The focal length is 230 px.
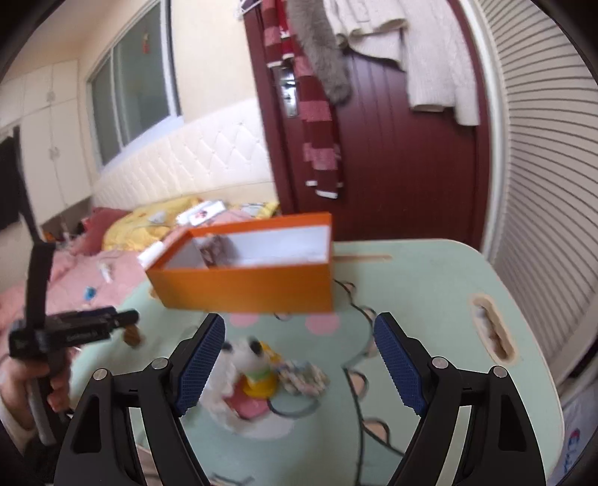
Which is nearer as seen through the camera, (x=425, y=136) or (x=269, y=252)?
(x=269, y=252)

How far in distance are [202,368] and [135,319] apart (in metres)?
0.20

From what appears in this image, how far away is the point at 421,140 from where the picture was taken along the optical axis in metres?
0.60

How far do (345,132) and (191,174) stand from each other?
0.70 m

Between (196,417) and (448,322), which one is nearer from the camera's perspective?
(196,417)

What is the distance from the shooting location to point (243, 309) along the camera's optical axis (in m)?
0.25

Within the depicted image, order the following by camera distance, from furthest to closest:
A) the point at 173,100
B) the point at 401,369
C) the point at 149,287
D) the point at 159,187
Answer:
1. the point at 159,187
2. the point at 173,100
3. the point at 149,287
4. the point at 401,369

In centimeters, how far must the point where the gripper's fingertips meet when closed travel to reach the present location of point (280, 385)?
8.7

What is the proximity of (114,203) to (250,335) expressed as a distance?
5.728 ft

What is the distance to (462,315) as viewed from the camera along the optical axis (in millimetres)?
192

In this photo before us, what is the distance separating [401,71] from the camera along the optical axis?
495 mm

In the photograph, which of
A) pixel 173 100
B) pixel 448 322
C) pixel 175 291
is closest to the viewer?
pixel 448 322

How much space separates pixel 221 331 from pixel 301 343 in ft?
0.40

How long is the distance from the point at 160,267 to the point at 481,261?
449 mm

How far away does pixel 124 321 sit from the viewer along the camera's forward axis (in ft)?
0.63

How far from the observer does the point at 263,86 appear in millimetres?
639

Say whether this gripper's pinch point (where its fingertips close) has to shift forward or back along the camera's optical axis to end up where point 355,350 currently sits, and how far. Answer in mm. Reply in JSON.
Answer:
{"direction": "forward", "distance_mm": 61}

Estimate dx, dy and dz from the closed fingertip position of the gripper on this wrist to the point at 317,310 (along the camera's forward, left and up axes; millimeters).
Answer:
(104, -18, -21)

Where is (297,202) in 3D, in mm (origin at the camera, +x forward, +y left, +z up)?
(871, 6, 199)

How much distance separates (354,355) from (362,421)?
0.206 feet

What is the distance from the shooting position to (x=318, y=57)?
47.3 centimetres

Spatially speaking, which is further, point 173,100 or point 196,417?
point 173,100

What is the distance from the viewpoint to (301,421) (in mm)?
143

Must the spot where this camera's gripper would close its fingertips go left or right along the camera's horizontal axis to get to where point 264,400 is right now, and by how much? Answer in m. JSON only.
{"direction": "left", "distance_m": 0.029}

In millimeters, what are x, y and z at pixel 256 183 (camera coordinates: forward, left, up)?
(871, 167, 281)

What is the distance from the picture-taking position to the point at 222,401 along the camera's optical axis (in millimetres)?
151

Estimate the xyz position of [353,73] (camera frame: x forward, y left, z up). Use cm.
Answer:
(54.9, -17.1, 57.6)
